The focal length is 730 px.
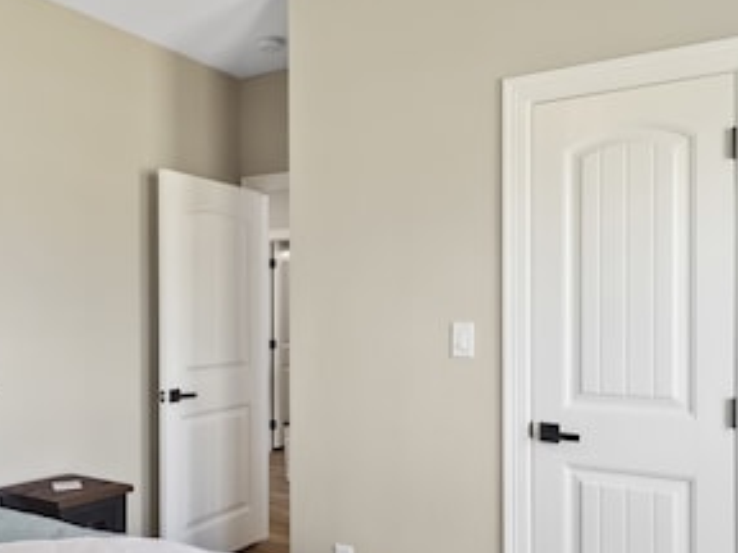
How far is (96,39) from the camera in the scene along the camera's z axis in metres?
3.44

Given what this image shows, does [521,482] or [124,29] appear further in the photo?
[124,29]

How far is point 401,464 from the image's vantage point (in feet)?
8.88

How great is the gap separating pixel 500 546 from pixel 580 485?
0.36 m

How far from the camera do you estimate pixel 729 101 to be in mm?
2192

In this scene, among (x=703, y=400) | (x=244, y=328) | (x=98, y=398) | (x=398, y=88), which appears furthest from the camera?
(x=244, y=328)

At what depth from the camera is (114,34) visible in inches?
139

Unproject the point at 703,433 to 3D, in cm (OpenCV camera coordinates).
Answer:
(99, 47, 218)

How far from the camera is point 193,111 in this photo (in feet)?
13.1

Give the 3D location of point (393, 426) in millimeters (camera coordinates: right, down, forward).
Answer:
(87, 567, 2731)

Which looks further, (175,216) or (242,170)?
(242,170)

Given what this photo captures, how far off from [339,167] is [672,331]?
1369 millimetres

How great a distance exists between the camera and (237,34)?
11.9ft

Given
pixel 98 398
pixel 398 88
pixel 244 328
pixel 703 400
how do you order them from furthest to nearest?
1. pixel 244 328
2. pixel 98 398
3. pixel 398 88
4. pixel 703 400

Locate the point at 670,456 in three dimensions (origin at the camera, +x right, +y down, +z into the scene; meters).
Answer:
(0.91, 0.55, 2.22)

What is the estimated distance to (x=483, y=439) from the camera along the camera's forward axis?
2.55m

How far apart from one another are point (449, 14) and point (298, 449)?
1.76m

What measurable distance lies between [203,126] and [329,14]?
135 centimetres

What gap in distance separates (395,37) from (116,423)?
2168mm

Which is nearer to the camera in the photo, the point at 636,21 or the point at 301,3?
the point at 636,21

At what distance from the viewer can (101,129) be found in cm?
345

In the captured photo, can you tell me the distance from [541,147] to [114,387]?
226 cm

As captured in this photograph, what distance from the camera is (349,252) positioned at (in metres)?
2.87
